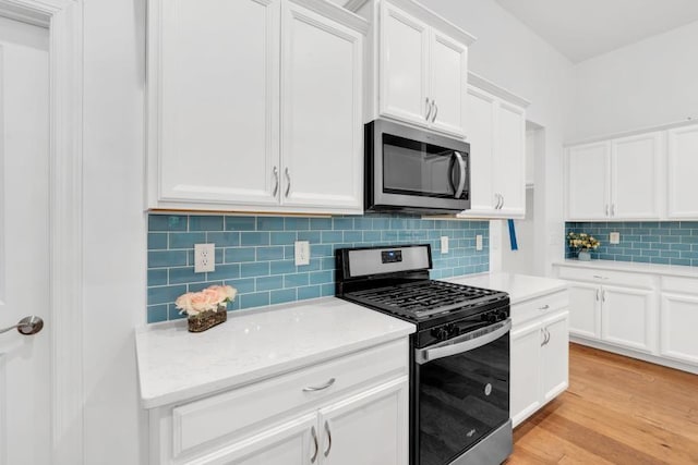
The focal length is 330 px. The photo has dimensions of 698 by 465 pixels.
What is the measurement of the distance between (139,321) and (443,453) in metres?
1.42

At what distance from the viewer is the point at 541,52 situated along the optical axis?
3.62 meters

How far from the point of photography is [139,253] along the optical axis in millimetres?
1315

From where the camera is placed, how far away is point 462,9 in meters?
2.71

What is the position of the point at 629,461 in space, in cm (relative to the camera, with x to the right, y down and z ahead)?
(158, 129, 185)

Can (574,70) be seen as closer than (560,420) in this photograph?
No

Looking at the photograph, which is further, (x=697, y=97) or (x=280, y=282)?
(x=697, y=97)

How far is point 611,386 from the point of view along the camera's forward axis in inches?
107

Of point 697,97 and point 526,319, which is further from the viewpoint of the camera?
point 697,97

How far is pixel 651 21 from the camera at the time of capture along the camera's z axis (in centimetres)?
330

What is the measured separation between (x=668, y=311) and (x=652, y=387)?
74 centimetres

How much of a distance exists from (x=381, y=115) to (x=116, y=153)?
1127 mm

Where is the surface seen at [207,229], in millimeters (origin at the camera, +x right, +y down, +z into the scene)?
(-625, -14, 1453)

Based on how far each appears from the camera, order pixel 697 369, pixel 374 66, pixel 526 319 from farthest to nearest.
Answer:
pixel 697 369 > pixel 526 319 > pixel 374 66

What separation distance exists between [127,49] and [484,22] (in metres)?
2.88

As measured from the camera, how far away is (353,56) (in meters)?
1.56

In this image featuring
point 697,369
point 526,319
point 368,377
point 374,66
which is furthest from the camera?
point 697,369

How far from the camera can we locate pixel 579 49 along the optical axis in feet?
12.6

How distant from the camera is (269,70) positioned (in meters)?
1.31

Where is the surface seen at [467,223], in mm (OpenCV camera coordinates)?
(951, -70, 2641)

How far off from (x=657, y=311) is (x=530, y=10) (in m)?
3.08

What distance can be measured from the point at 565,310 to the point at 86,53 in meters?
3.02

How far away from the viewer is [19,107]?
3.83 ft
